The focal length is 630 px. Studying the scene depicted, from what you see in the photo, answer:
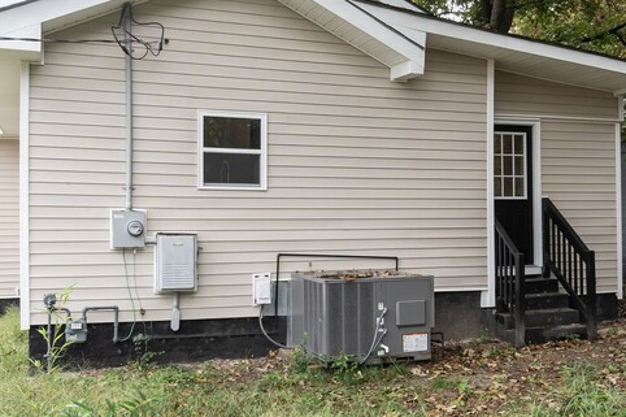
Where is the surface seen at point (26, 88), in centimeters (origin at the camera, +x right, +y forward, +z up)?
(-266, 594, 111)

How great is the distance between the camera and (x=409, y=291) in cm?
609

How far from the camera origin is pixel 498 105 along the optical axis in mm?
7857

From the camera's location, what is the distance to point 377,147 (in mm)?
7054

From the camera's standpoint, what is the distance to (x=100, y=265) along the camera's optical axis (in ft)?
20.2

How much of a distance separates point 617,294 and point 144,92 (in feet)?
21.2

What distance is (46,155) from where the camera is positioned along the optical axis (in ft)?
19.7

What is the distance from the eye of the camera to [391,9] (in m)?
6.67

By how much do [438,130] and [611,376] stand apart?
3.21 meters

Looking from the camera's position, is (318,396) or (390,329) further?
(390,329)

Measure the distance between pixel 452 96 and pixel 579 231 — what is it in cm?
267

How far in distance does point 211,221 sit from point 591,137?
5.18m

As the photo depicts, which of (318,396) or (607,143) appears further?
(607,143)

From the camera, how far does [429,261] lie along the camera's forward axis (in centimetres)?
721

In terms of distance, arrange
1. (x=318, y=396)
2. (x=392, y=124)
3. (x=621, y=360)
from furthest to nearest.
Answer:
(x=392, y=124), (x=621, y=360), (x=318, y=396)

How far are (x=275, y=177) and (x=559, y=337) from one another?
3707mm

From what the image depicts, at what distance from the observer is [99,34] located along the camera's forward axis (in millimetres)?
6171

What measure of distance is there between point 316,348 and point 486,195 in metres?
2.86

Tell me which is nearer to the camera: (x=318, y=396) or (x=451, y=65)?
(x=318, y=396)

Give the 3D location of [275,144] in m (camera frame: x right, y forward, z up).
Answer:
(-0.39, 6.69, 0.68)

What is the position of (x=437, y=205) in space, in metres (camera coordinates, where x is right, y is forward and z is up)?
(1.44, 7.24, 0.03)

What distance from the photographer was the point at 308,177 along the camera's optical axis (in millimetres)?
6816

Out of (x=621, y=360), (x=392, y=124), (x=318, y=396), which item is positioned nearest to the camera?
(x=318, y=396)
